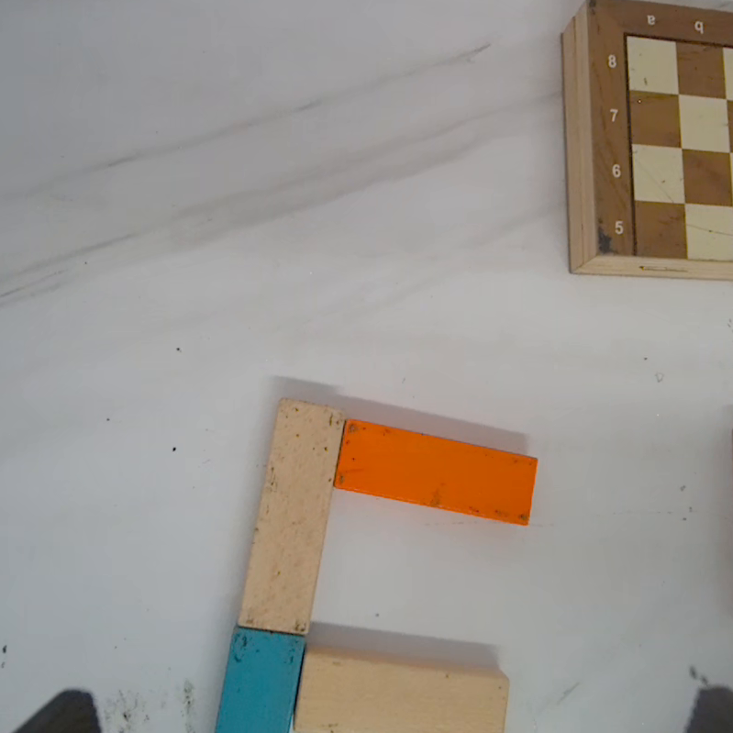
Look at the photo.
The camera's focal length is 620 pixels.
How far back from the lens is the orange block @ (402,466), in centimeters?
I'd say 27.0cm.
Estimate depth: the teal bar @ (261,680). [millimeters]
250mm or so.
